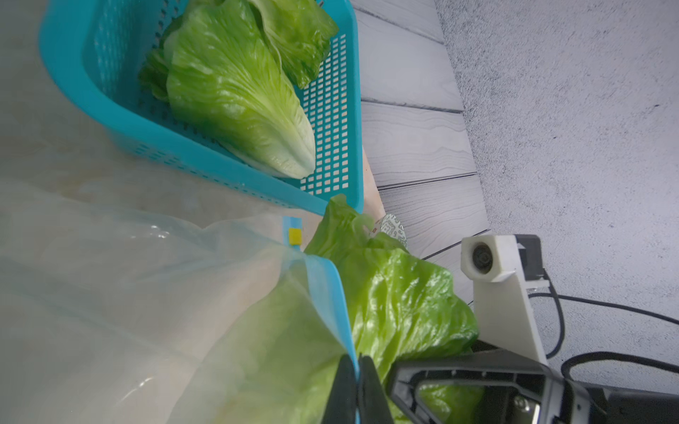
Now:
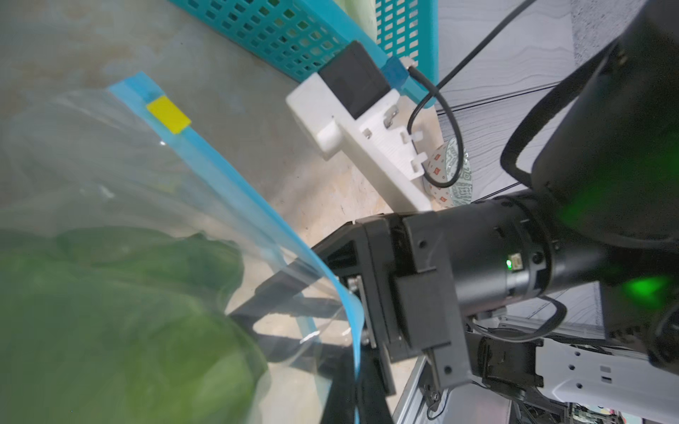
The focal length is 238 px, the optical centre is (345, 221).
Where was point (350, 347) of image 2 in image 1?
moved
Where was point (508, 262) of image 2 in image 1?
moved
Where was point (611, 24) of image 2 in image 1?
[492, 139]
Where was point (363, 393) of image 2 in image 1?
on the gripper
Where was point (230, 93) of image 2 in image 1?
[190, 194]
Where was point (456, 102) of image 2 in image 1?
[395, 181]
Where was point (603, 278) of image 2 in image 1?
moved
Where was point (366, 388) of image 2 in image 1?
on the gripper
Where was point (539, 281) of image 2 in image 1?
moved
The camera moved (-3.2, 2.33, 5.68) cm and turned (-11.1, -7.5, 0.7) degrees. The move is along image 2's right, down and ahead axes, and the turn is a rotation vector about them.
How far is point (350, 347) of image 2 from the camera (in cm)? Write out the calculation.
Match in image 1: it moved, so can't triangulate
Depth ≈ 8.2 cm
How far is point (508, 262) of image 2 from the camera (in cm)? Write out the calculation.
Match in image 1: it moved, so can't triangulate
Depth ≈ 10.3 cm
